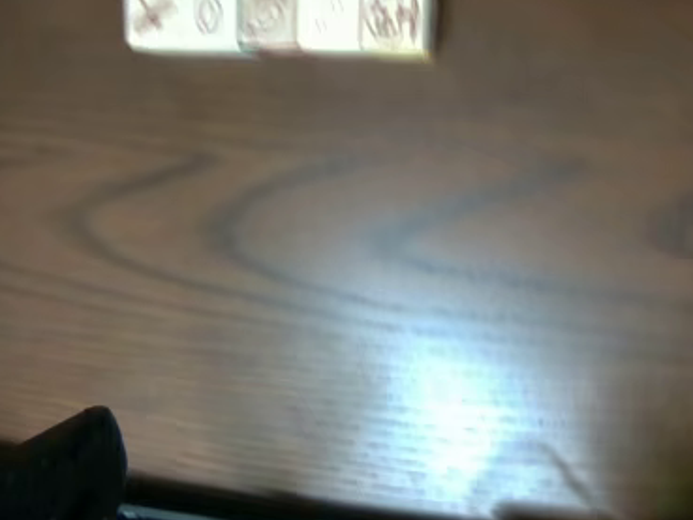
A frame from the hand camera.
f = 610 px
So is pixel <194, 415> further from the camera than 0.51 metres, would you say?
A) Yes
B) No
B
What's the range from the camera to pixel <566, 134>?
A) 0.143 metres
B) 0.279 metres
B
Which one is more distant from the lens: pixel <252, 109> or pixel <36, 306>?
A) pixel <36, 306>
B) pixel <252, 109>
A
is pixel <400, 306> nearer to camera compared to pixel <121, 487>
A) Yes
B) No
B
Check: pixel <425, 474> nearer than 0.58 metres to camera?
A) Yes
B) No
A
